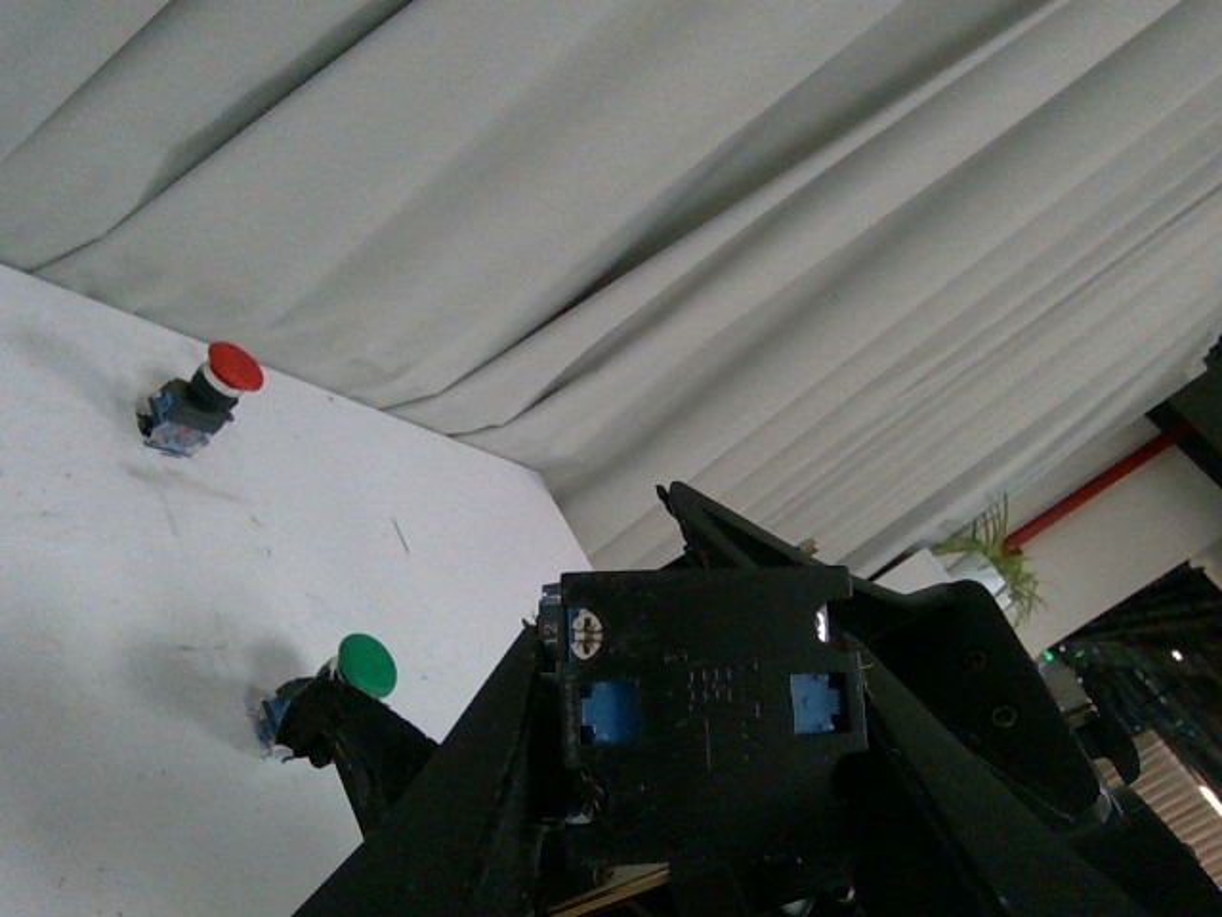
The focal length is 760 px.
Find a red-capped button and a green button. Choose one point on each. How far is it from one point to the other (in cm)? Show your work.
Red-capped button: at (235, 367), depth ≈ 47.7 cm
Green button: at (367, 667), depth ≈ 40.8 cm
Difference across the image ≈ 20.0 cm
Depth difference = 47.7 − 40.8 = 6.9 cm
Distance = √(difference across the image² + depth difference²) = √(20.0² + 6.9²) = 21.2 cm
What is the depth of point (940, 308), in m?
1.14
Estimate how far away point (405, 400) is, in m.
0.78
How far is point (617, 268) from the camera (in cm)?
75.7
